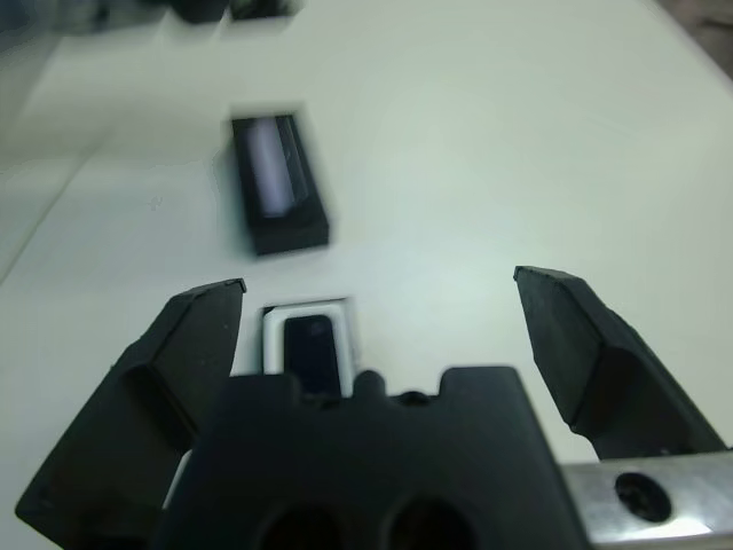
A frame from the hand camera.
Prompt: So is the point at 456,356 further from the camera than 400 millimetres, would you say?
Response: Nope.

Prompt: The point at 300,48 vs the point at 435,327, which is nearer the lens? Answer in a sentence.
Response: The point at 435,327 is in front.

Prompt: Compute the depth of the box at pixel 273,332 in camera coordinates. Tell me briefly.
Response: Roughly 173 millimetres.

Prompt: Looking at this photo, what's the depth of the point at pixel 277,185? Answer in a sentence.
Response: The point at pixel 277,185 sits about 214 millimetres away.

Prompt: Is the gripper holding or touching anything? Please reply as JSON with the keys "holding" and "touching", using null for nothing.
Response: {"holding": null, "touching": null}

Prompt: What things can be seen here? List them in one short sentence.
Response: I can see a gripper, a pale tabletop, a black rectangular object, a white-rimmed object with a dark center, and some blurry dark items at the top edge.

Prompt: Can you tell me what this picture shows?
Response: A dark robotic gripper with its jaws apart is above a pale tabletop, where a black rectangular object and a white-rimmed object with a dark center sit, both a bit blurry.

